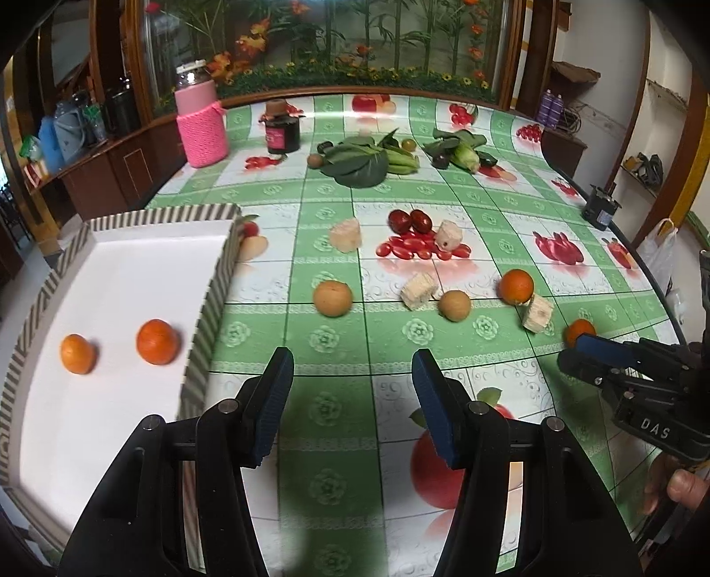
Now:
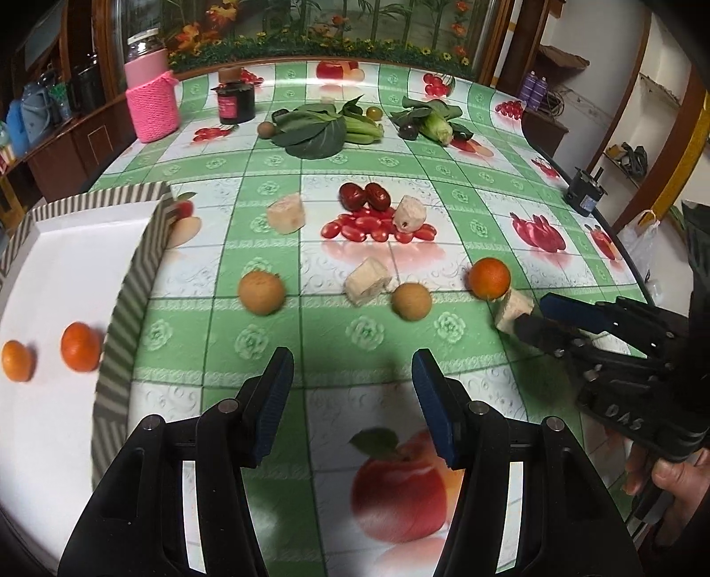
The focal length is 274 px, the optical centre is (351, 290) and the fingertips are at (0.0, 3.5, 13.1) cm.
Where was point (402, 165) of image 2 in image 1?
[438, 193]
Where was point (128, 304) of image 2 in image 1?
[212, 305]
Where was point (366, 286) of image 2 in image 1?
[418, 294]
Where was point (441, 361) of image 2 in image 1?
[479, 355]
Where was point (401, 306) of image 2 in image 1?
[446, 310]
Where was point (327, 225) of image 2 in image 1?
[381, 245]
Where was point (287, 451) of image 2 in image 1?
[357, 426]
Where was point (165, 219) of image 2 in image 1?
[237, 236]
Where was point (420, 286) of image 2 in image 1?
[461, 292]
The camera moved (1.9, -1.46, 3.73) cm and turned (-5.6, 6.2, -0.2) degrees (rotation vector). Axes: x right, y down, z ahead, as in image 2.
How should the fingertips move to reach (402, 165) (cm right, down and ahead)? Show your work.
Same point in image 1: (438, 193)
Lens distortion: small
Corrected for the turn = (438, 193) rotated by (5.6, -6.2, 0.2) degrees = (409, 165)
Shift in x = 409 - 402 = 7 px, too small to triangulate
Depth by eye ≈ 28.0 cm
Right of the camera ≈ 5.7 cm
Down from the camera ≈ -13.9 cm
Offset = (right, down, depth) - fingertips = (5.7, -13.9, 28.0) - (0.0, 3.5, 13.1) = (5.7, -17.4, 14.9) cm
Is that point where the fingertips would close? no
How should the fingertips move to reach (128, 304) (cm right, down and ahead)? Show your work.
Same point in image 1: (212, 305)
Lens distortion: too large to triangulate
Depth by eye ≈ 12.3 cm
Right of the camera ≈ -13.4 cm
Down from the camera ≈ 0.9 cm
Offset = (right, down, depth) - fingertips = (-13.4, 0.9, 12.3) - (0.0, 3.5, 13.1) = (-13.4, -2.6, -0.8) cm
Is that point where the fingertips would close? no
